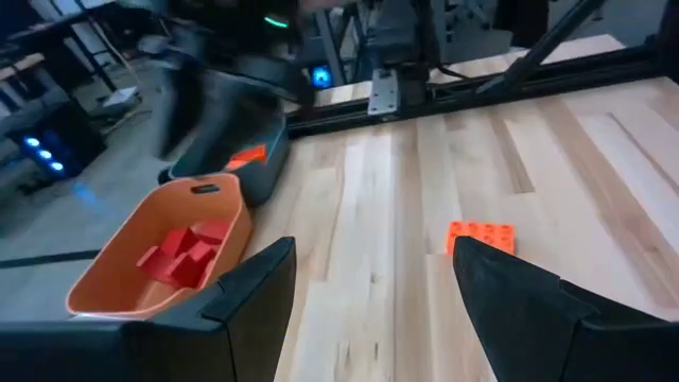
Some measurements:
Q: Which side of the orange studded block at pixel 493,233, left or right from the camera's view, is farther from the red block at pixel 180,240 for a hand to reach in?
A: right
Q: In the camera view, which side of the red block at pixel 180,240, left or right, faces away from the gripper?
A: left
